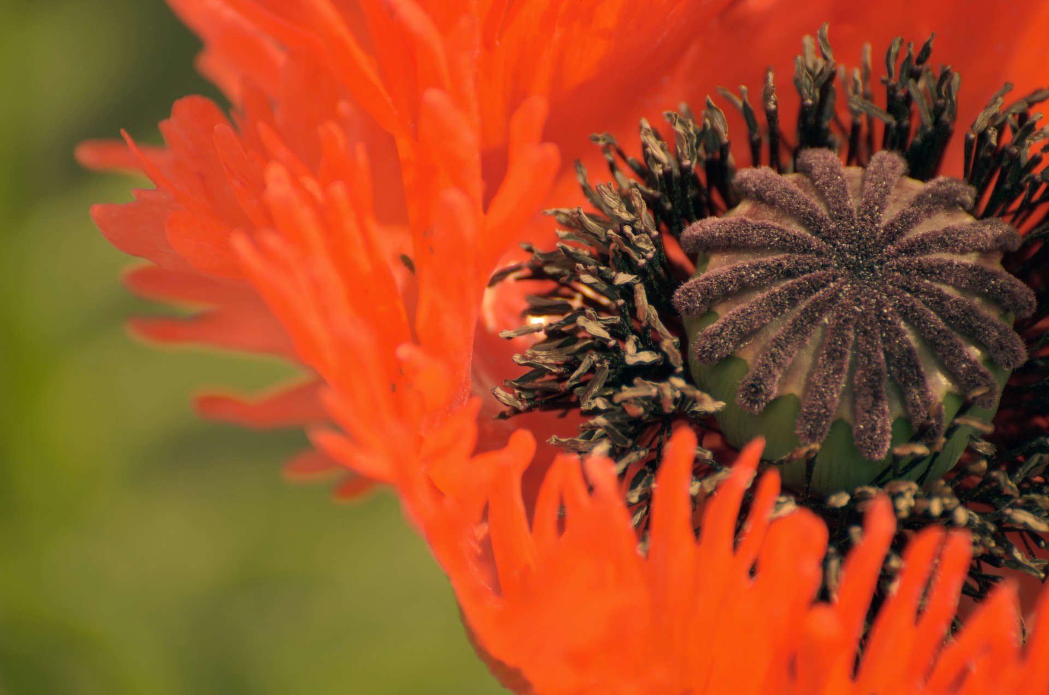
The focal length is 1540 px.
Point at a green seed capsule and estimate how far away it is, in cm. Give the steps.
Position in the image: (854, 316)
Edges: (684, 247), (1005, 379)
Span in pixels = sqrt((1005 - 684)^2 + (379 - 247)^2) = 347 px
Actual span ≈ 1.8 cm
Distance from the camera = focal length * actual span / span in pixels = 1540 * 1.8 / 347 = 8.0 cm
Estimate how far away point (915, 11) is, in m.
0.10
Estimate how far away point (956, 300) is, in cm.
8.0
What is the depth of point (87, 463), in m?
0.10
